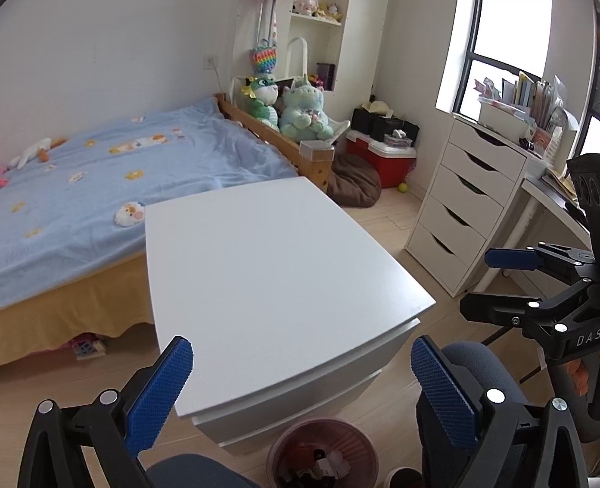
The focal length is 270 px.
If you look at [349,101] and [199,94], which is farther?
[349,101]

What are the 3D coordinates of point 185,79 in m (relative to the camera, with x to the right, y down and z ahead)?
(-0.643, -0.947, 1.192)

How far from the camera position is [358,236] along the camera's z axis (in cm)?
42.7

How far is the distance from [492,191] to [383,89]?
4.325 feet

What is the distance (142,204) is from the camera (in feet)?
1.755

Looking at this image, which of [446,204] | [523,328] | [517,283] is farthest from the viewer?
[517,283]

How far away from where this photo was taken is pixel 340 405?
0.536 m

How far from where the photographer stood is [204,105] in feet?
4.115

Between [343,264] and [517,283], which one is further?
[517,283]

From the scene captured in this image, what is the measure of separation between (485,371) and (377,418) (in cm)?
48.8

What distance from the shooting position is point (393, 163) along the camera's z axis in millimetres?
1579

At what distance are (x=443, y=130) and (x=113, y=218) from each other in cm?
173.8

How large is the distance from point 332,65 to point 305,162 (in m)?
1.266

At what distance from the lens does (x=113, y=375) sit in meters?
0.589

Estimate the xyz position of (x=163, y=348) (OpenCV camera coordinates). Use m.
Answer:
(-0.144, 0.107, 0.237)

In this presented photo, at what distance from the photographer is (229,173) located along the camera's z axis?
0.647m

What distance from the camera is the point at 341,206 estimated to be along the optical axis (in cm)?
146.0

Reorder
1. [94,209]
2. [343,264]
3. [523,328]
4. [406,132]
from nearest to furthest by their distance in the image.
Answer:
[523,328]
[343,264]
[94,209]
[406,132]

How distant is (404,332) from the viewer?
34.2 centimetres

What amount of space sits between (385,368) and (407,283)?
1.690 feet

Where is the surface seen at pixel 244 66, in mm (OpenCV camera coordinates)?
(-296, -966, 1179)

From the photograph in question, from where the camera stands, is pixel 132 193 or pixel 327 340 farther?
pixel 132 193

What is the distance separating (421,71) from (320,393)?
73.59 inches
